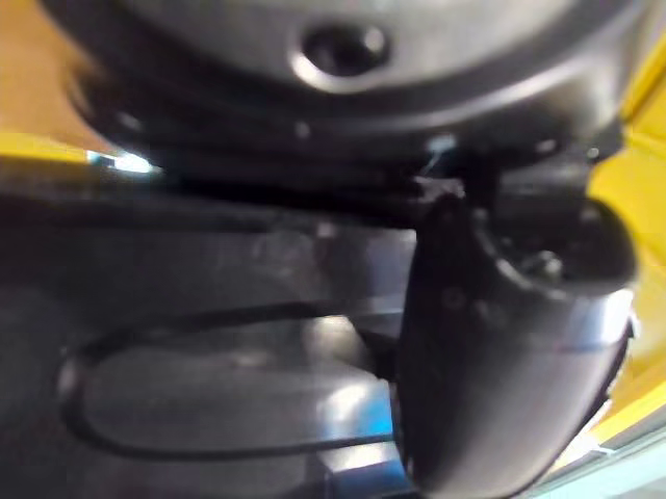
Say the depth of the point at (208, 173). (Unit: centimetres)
6.3 cm

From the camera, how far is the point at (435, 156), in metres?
0.054 m

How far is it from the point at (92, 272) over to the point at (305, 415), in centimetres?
7.7 cm

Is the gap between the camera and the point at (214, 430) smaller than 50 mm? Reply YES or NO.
NO

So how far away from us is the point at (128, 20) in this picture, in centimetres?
3.9 cm

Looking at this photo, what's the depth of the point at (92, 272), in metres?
0.076 m

